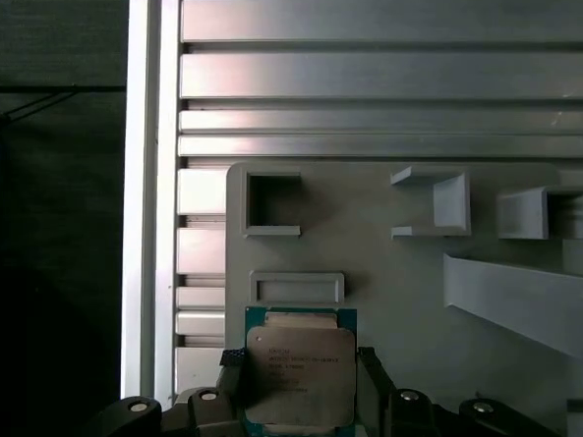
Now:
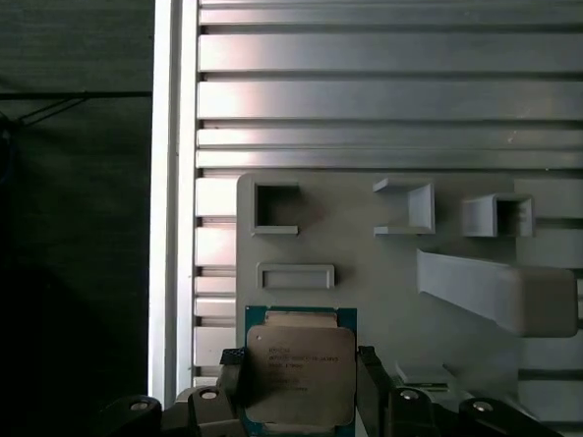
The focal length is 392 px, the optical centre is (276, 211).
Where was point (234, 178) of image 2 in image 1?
[223, 169]
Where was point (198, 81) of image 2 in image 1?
[180, 53]
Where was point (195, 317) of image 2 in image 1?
[176, 336]
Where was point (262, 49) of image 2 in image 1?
[256, 16]
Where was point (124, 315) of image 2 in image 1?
[116, 320]
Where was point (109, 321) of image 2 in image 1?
[100, 326]
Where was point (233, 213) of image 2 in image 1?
[222, 211]
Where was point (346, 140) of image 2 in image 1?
[358, 124]
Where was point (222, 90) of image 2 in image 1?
[210, 65]
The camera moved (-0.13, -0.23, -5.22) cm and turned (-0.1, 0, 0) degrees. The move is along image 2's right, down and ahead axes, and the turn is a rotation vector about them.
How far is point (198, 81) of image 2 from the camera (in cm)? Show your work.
Same point in image 1: (180, 53)
Lens distortion: small
Corrected for the turn = (180, 53) rotated by (0.1, 0, 0) degrees = (180, 52)
Parallax in y = 52 − 81 = -29 px
Pixels from centre = 52 − 211 = -159 px
Depth = (focal length × move down − pixels from centre × move ahead) / parallax = (392 × (-0.23) − (-159) × (-5.22)) / (-29) = (-90.16 − 829.98) / (-29) = -920.14 / (-29) = 31.7 cm
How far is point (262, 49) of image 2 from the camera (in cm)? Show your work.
Same point in image 1: (256, 16)
Lens distortion: small
Corrected for the turn = (256, 16) rotated by (0.1, 0, 0) degrees = (256, 15)
Parallax in y = 15 − 49 = -34 px
Pixels from centre = 15 − 211 = -196 px
Depth = (focal length × move down − pixels from centre × move ahead) / parallax = (392 × (-0.23) − (-196) × (-5.22)) / (-34) = (-90.16 − 1023.12) / (-34) = -1113.28 / (-34) = 32.7 cm
